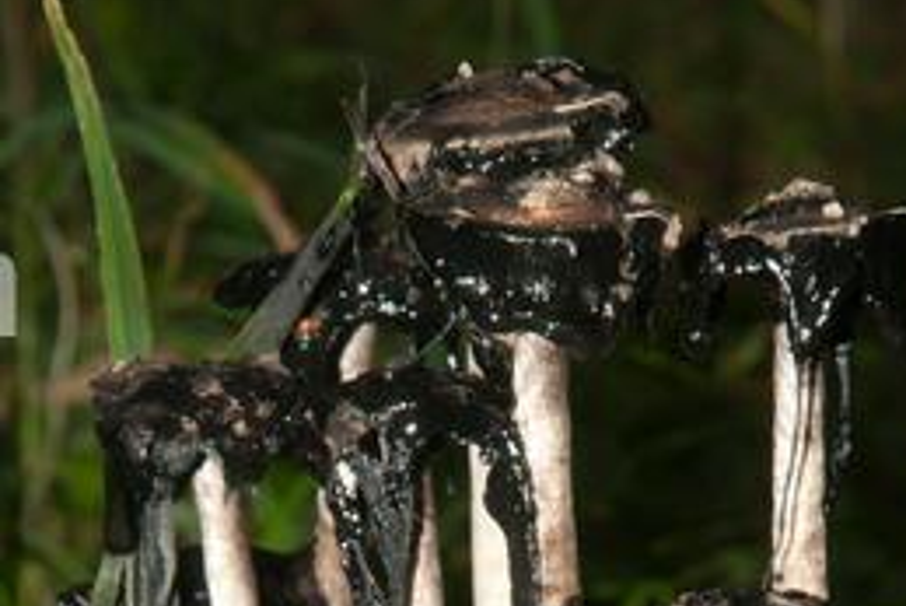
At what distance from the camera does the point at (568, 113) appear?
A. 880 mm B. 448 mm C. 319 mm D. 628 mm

D. 628 mm

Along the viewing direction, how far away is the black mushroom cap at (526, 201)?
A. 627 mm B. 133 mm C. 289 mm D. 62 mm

A. 627 mm

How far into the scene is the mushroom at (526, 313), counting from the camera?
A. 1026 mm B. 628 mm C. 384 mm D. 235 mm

B. 628 mm

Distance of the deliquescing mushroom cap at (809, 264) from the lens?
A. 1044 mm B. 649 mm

B. 649 mm

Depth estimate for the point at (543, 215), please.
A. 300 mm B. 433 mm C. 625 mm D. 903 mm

C. 625 mm

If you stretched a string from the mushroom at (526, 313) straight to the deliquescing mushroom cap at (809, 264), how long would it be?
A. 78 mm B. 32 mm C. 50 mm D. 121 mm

C. 50 mm

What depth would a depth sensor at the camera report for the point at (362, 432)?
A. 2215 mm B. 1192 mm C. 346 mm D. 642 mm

D. 642 mm

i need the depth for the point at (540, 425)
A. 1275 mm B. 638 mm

B. 638 mm

